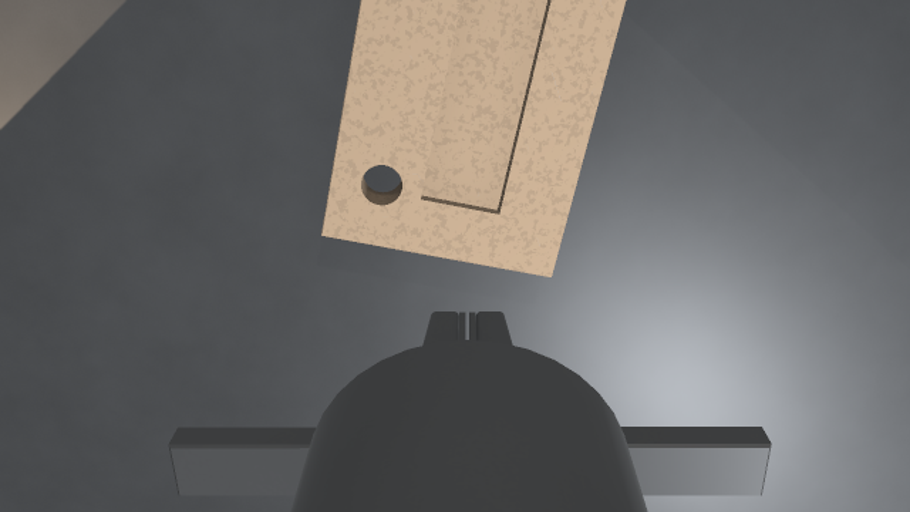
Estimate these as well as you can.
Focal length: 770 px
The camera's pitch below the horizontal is 71°.
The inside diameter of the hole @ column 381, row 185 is 2.4cm.
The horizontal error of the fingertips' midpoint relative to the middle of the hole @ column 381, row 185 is 3.7cm.
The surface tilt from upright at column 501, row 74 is 90°.
